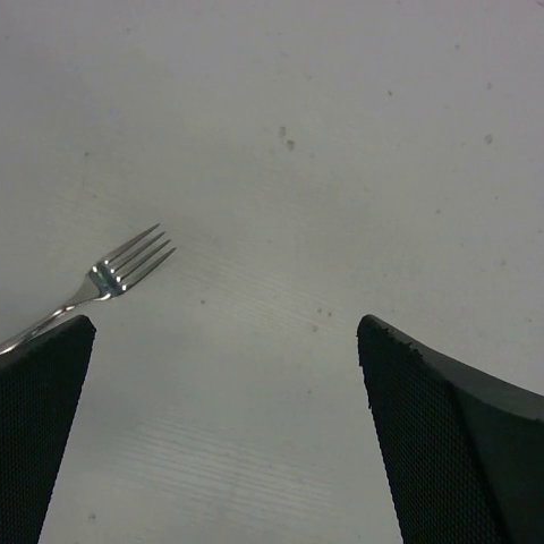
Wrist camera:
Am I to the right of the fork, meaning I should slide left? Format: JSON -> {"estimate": true}
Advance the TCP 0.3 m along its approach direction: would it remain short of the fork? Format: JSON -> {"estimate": false}
